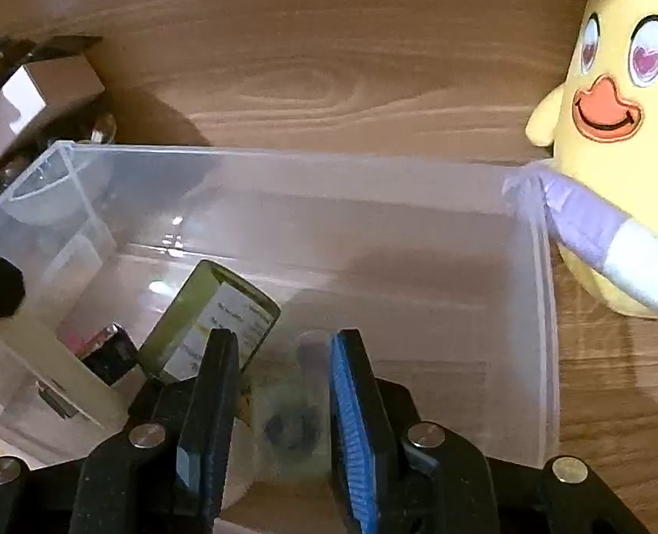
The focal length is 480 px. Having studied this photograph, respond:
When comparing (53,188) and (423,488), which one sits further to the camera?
(53,188)

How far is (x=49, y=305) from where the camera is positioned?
240mm

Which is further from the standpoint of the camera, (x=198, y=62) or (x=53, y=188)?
(x=198, y=62)

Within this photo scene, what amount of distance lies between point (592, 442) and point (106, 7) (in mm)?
375

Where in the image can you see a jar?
[208, 320]

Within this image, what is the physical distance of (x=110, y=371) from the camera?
194 mm

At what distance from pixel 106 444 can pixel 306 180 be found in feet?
0.53

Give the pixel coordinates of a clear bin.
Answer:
(543, 335)

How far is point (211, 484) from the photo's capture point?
0.07 m

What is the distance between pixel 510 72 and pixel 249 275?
202 millimetres

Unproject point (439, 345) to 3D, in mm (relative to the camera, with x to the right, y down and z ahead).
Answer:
(53, 37, 220)

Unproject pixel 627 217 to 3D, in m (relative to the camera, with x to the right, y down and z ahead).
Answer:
(0.111, -0.016, 0.151)

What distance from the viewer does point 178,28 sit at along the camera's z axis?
10.70 inches

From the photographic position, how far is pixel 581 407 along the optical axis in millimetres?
187

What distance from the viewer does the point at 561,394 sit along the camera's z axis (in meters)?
0.19

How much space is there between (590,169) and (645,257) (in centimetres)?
5.0

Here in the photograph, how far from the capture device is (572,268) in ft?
0.69

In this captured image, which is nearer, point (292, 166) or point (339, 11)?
point (292, 166)

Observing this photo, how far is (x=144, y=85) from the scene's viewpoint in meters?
0.30
